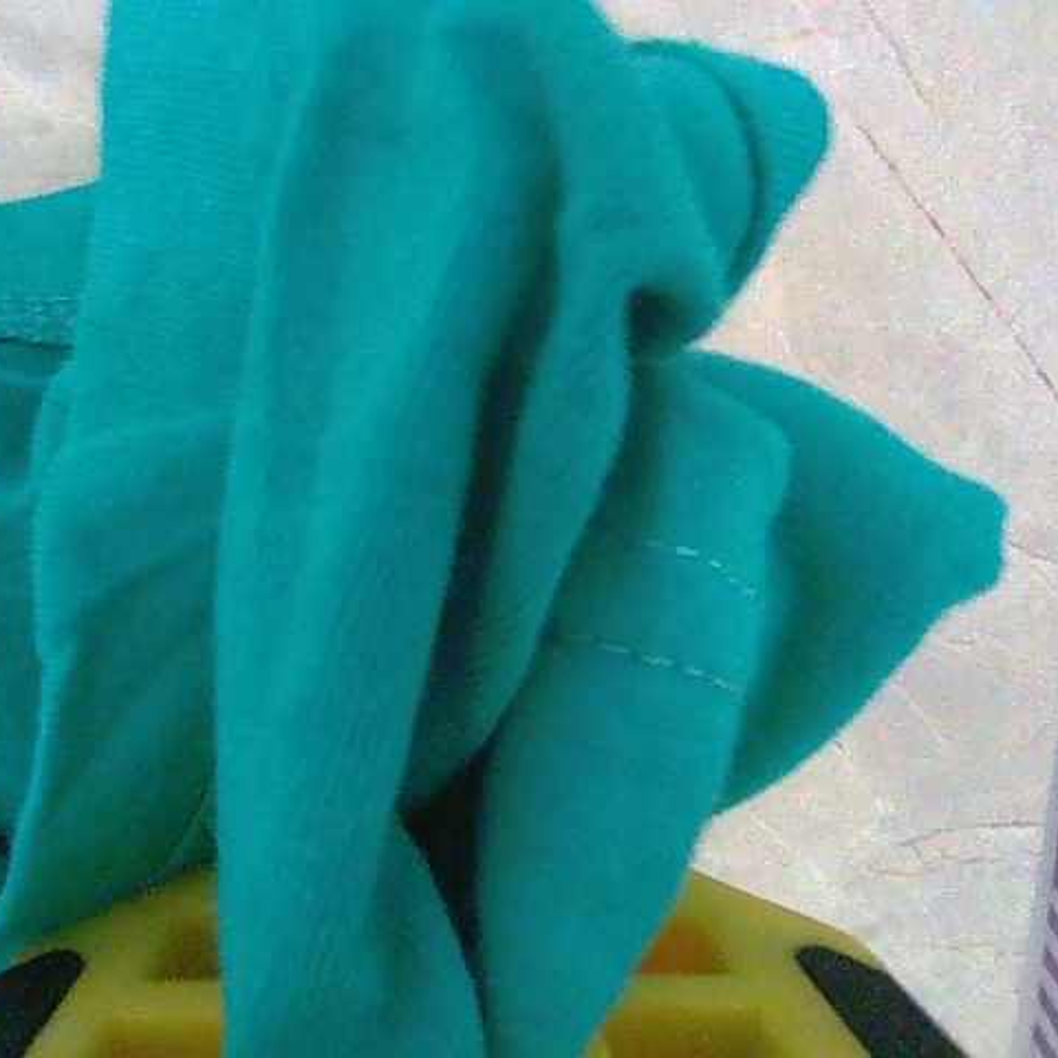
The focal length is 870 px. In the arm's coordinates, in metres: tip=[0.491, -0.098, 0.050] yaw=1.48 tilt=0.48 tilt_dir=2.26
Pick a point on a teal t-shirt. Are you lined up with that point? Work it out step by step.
Teal t-shirt: at (281, 479)
Where the gripper would land: (352, 753)
Offset right in the image ≈ -0.020 m
Offset up in the image ≈ 0.042 m
Image right, in the arm's axes = (cos(yaw), sin(yaw)) = (cos(1.48), sin(1.48)) = (0.091, 0.996)
Image up, in the arm's axes = (-sin(yaw), cos(yaw)) = (-0.996, 0.091)
Move = offset right · image right + offset up · image up = -0.020 · (0.091, 0.996) + 0.042 · (-0.996, 0.091) = (-0.044, -0.016) m
Goal = tip + move = (0.491, -0.098) + (-0.044, -0.016) = (0.447, -0.114) m
Distance to move = √((-0.044)² + (-0.016)²) = 0.047 m
Lined up (within 0.02 m)? 0.047 ≥ 0.02, so no
